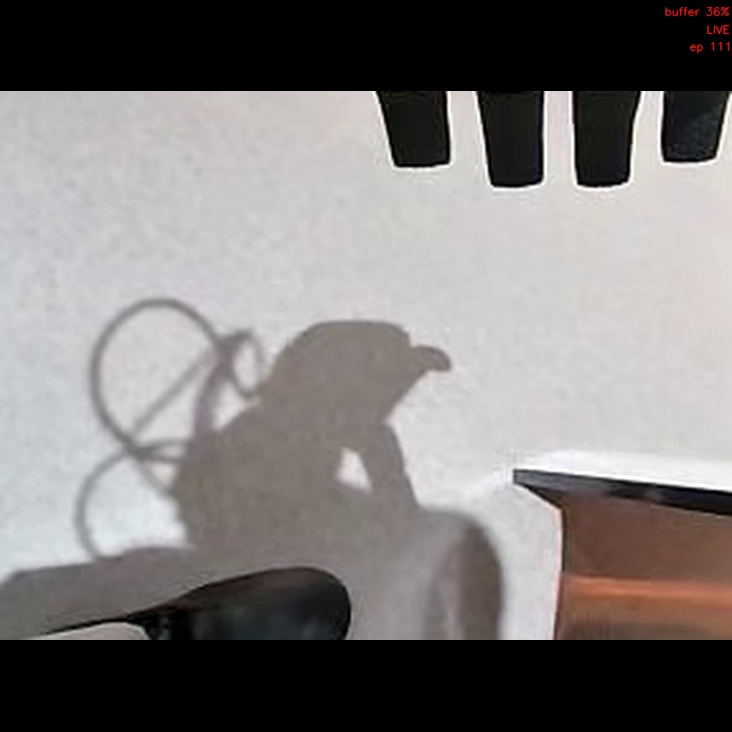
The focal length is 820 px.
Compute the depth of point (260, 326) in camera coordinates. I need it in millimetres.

646 mm.

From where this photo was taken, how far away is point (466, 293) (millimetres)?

677 mm.

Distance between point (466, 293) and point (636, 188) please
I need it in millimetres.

203 mm.

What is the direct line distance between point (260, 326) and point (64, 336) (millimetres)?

125 mm.

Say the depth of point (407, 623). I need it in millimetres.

607 mm.

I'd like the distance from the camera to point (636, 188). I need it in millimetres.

727 mm.

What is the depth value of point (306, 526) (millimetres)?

614 mm.

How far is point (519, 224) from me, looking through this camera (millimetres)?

700 mm.

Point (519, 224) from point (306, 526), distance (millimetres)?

296 mm.

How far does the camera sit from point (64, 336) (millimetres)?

626 mm.

